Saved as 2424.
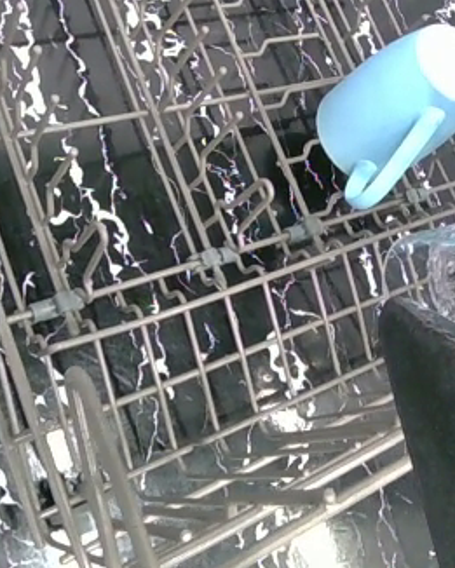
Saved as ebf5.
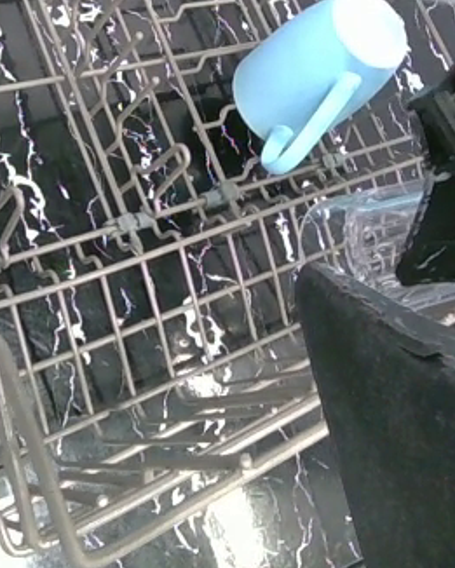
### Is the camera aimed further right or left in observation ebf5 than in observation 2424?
Right

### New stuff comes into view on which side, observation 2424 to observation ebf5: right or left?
Right

